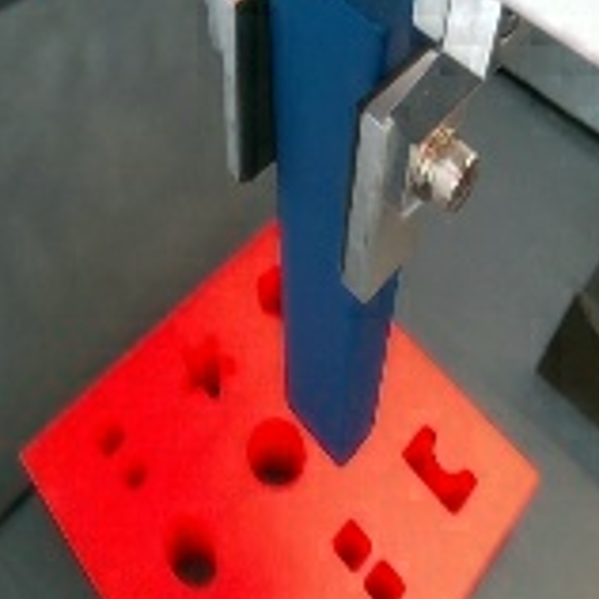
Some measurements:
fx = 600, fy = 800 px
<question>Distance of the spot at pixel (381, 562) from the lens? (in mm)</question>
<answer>343 mm</answer>
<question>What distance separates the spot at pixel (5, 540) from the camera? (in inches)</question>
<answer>15.0 in</answer>
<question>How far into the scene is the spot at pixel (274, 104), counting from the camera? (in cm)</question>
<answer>15.4 cm</answer>
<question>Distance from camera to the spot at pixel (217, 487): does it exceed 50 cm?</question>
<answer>Nope</answer>
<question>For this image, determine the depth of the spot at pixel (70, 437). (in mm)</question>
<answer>364 mm</answer>
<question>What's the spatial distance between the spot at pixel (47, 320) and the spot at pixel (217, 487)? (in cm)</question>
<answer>15.0 cm</answer>
